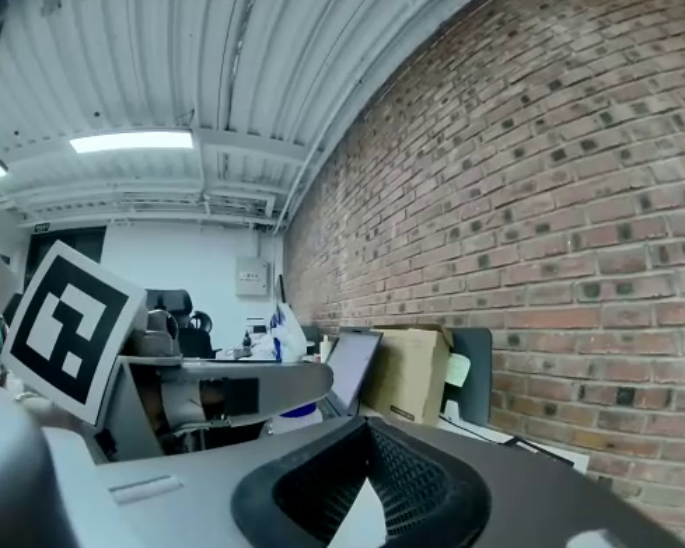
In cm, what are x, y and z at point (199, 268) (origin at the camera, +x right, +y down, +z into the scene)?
(-216.3, -13.6, 297.7)

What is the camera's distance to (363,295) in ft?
3.699

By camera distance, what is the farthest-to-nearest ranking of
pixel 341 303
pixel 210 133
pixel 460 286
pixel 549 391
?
pixel 210 133 > pixel 341 303 > pixel 460 286 > pixel 549 391

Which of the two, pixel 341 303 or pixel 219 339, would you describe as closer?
pixel 341 303

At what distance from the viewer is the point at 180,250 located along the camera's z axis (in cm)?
291.0

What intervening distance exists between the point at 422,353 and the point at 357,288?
756 mm

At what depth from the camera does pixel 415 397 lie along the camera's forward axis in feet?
1.353

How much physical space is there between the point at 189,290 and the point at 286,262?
1.515m

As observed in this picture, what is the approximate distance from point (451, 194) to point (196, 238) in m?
3.556

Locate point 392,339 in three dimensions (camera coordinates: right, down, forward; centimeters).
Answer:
(13.9, 18.2, 55.5)

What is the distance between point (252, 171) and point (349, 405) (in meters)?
2.798

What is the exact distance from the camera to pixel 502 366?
0.434 m

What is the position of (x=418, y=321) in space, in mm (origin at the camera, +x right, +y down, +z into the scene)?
(282, 175, 743)

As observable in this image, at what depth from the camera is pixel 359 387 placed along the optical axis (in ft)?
1.548

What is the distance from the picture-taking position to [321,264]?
1.769m

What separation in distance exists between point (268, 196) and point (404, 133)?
2.255 meters

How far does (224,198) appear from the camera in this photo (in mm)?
2873

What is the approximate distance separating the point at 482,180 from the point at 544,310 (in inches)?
16.73

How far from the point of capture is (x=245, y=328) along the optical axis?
3.043 meters

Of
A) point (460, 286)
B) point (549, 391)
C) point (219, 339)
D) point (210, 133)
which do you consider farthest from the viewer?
point (219, 339)

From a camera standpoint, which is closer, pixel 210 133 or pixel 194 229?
pixel 210 133

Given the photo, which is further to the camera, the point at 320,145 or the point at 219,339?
the point at 219,339

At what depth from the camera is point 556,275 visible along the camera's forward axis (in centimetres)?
34.9
